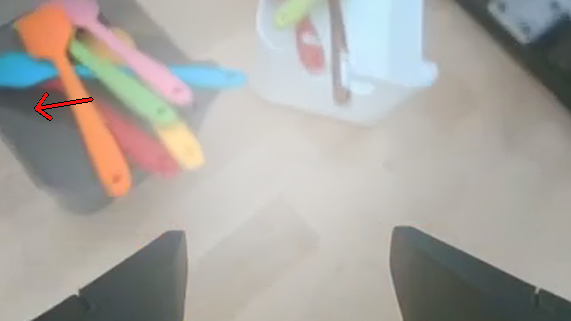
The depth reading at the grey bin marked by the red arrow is 388 millimeters.
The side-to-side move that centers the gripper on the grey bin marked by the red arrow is 170 millimeters to the left.
